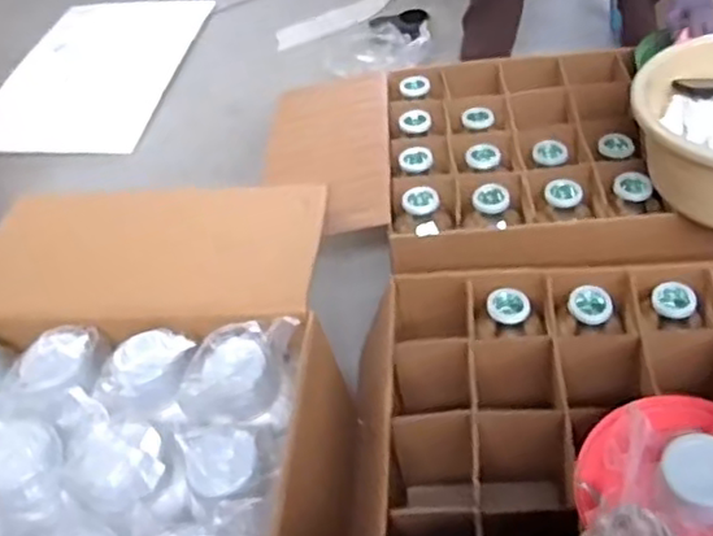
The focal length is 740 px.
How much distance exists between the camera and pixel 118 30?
2129 mm

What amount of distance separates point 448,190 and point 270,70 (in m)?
0.874

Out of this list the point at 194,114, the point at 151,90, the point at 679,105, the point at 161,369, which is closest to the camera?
the point at 161,369

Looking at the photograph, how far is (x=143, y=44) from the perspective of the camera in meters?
2.121

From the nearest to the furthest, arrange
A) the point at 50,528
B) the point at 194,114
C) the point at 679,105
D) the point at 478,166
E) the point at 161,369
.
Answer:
the point at 50,528 < the point at 161,369 < the point at 679,105 < the point at 478,166 < the point at 194,114

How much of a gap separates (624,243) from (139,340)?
28.16 inches

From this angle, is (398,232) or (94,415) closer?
(94,415)

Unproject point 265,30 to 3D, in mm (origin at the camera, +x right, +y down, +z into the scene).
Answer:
(-242, -641, 1999)

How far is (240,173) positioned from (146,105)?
19.36 inches

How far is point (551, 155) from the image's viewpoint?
1.248 meters

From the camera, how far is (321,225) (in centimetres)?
112.7

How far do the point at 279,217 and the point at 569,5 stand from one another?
43.43 inches

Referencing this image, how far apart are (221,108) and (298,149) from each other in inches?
22.54

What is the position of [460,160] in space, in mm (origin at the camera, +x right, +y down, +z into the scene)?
(178, -185, 1251)

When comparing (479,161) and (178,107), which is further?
(178,107)

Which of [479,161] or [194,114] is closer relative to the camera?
[479,161]

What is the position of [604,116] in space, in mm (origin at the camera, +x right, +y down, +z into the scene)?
(494, -303, 1426)

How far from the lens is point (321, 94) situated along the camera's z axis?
1445 mm

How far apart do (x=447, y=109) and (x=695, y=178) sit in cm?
50.8

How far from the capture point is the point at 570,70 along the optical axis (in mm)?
1382

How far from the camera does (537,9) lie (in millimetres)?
1840

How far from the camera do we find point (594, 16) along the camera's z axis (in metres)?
1.802

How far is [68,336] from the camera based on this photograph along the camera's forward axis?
102.8 centimetres
